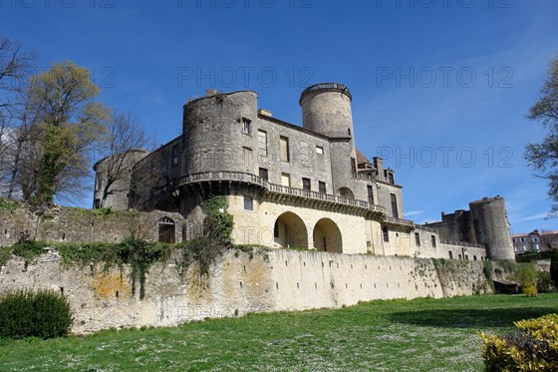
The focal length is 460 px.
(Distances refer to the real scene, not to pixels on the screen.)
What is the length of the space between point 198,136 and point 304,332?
738 inches

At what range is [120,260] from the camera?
22989 millimetres

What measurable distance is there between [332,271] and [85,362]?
72.3 ft

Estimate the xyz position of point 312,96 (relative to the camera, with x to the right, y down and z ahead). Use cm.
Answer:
(333, -896, 4553)

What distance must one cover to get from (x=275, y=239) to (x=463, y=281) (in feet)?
74.5

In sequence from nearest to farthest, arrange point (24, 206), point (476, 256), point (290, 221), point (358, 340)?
point (358, 340), point (24, 206), point (290, 221), point (476, 256)

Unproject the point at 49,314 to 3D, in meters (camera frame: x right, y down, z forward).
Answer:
(-9.96, 5.57, 19.70)

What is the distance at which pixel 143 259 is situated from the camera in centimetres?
2386

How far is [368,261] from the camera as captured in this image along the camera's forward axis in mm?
37180

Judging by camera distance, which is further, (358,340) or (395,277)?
(395,277)

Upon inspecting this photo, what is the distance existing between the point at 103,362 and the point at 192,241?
1308 centimetres

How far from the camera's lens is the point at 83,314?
21.3 m

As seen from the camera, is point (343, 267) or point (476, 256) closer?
point (343, 267)

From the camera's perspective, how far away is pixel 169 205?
35432mm

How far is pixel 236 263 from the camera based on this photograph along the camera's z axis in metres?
28.0

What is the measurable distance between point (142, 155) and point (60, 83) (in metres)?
13.4

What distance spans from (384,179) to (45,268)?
39998 millimetres

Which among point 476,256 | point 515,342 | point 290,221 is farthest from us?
point 476,256

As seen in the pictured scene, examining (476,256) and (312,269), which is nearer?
(312,269)

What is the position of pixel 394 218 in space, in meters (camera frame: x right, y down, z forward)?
(12.18, 3.48, 48.37)

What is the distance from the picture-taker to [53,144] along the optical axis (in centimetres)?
2891

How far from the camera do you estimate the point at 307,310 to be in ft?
99.1

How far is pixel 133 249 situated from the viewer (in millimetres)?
23414
